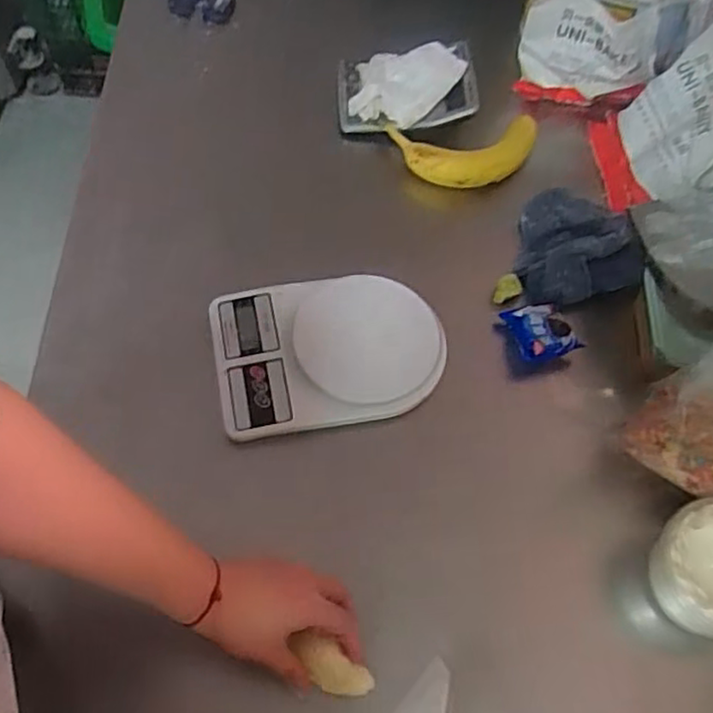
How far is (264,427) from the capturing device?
0.620m

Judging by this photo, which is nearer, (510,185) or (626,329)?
(626,329)

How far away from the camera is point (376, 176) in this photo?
2.794ft

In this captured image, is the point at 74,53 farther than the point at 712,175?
Yes

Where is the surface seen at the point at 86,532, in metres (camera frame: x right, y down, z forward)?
(-0.164, 0.107, 0.396)

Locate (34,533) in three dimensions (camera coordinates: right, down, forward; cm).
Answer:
(-19.1, 10.5, 38.2)

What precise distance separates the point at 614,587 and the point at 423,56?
0.648m

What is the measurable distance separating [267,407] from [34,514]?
0.906 ft

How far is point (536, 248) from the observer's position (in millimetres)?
764

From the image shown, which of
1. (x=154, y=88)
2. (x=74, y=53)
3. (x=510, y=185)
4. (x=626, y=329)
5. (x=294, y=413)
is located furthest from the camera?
(x=74, y=53)

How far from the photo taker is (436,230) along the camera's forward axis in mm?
844

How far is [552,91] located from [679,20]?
0.149 metres

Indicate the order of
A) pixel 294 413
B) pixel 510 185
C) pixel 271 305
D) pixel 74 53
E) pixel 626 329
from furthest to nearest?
pixel 74 53 > pixel 510 185 > pixel 626 329 > pixel 271 305 > pixel 294 413

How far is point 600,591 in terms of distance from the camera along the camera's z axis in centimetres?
63.3

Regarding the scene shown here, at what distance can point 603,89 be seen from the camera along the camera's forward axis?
874 mm

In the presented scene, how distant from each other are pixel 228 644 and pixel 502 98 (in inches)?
31.37

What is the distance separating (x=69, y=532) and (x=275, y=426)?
0.832 ft

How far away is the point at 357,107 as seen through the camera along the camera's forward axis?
837 millimetres

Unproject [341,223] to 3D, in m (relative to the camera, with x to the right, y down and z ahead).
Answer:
(-0.021, -0.165, 0.858)

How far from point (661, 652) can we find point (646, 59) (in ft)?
2.159

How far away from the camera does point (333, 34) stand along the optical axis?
1.153 meters

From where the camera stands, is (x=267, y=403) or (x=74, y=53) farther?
(x=74, y=53)

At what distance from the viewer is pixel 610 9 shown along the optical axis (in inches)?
32.18
